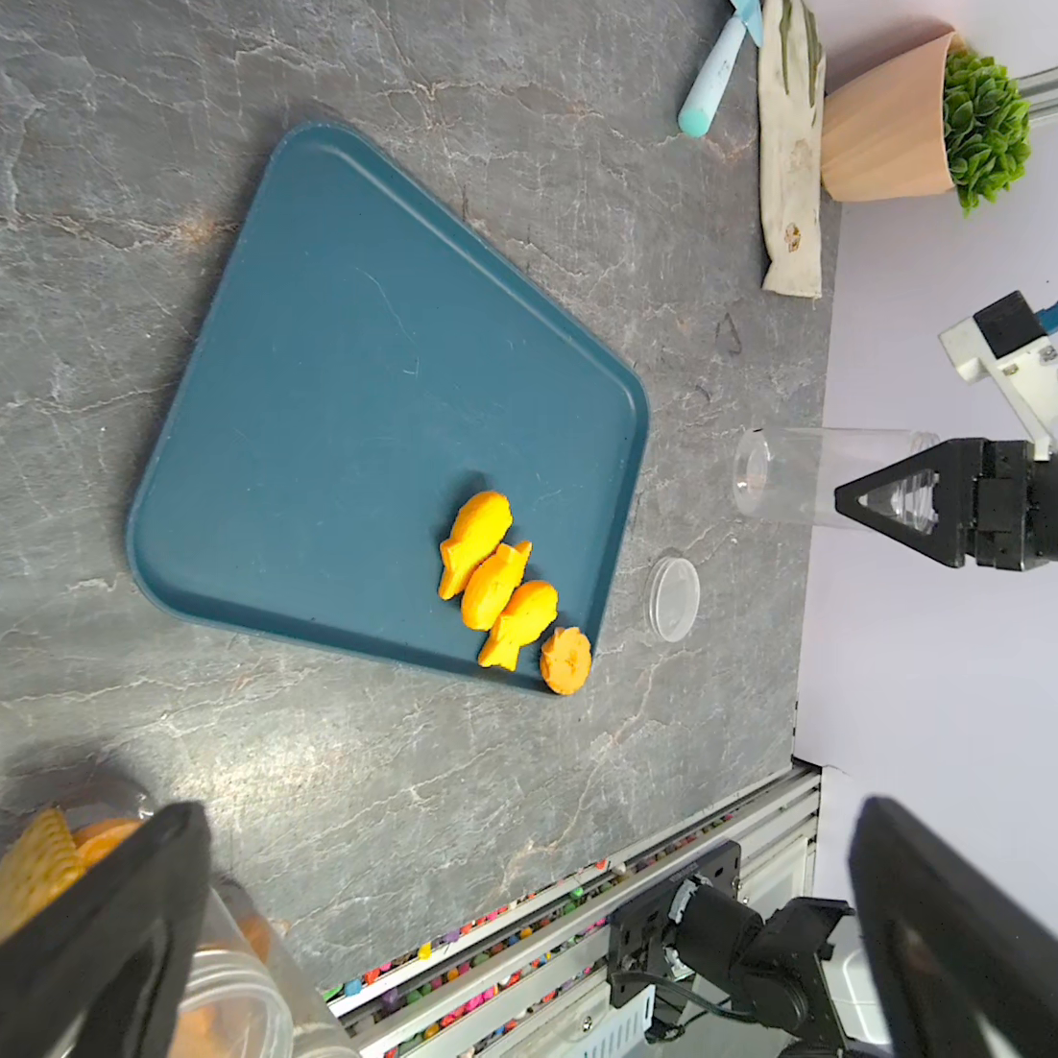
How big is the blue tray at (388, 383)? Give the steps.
Actual size ≈ 21.9 cm
Opposite edges: (334, 647), (493, 249)
Apparent size = √((493 − 334)² + (647 − 249)²) = 429 px
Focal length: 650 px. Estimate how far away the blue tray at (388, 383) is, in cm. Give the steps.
Distance from the camera = focal length × actual size / apparent size = 650 × 21.9 / 429 = 33.2 cm
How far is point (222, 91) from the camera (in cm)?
27.2
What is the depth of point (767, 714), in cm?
66.9
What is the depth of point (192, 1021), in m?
0.167
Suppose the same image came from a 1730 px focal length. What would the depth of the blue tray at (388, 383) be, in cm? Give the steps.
Distance from the camera = focal length × actual size / apparent size = 1730 × 21.9 / 429 = 88.3 cm
